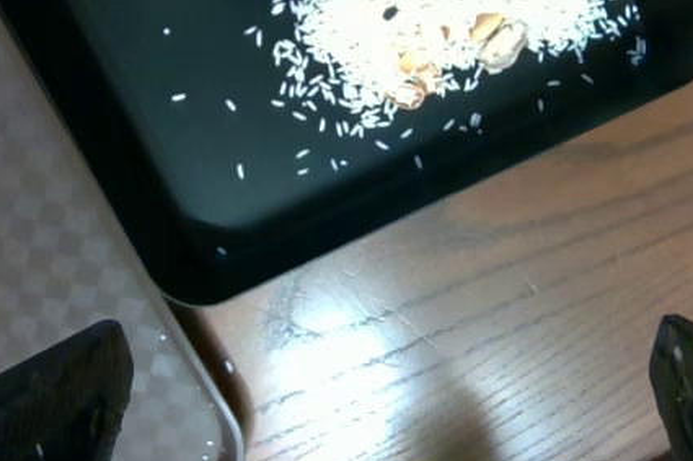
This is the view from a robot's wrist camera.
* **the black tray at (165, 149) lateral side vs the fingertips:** Left
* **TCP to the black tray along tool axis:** 17.2cm
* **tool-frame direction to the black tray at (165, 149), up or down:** Down
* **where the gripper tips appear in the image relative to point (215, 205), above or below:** Below
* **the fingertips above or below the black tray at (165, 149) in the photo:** Below
